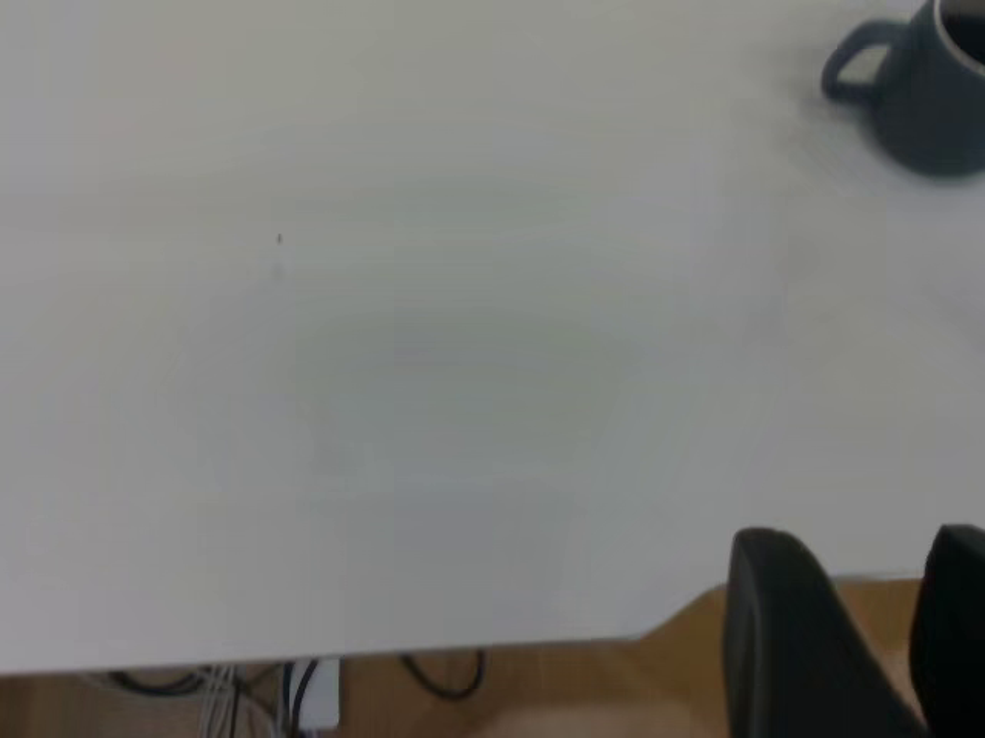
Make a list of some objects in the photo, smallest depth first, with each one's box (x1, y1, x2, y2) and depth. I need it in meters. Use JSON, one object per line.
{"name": "dark gray mug", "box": [822, 0, 985, 175], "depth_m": 0.524}
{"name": "black cable", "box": [402, 650, 486, 701], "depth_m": 1.380}
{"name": "white power strip", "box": [288, 658, 340, 732], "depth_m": 1.399}
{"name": "black cable", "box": [108, 670, 203, 698], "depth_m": 1.496}

